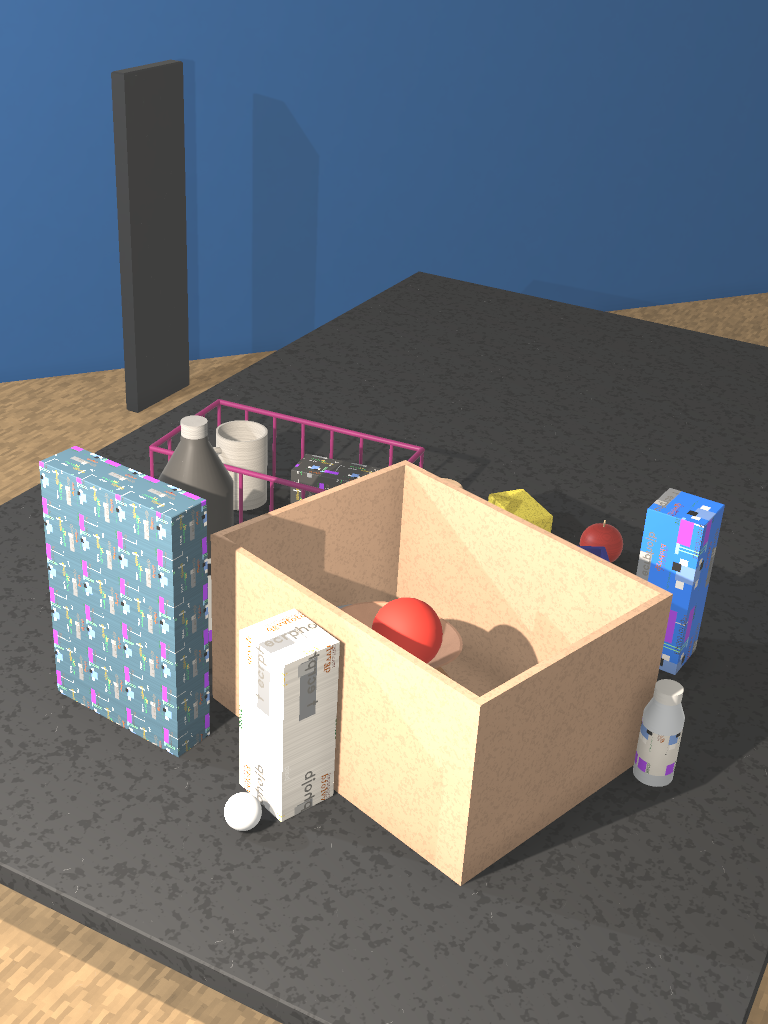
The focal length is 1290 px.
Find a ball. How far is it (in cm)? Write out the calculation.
Position in the image: (242, 811)
Edges: (243, 792), (243, 830)
Size in pixels = 830 - 792 = 38 px
True size: about 3.8 cm
Depth = focal length * true size / size in pixels = 1290 * 3.8 / 38 = 129.0 cm
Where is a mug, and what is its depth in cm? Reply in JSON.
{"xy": [245, 454], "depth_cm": 188.2}
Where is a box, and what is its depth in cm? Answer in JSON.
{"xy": [128, 596], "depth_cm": 136.7}
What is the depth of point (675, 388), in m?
2.43
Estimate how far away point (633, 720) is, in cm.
140.7
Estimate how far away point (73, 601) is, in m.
1.43
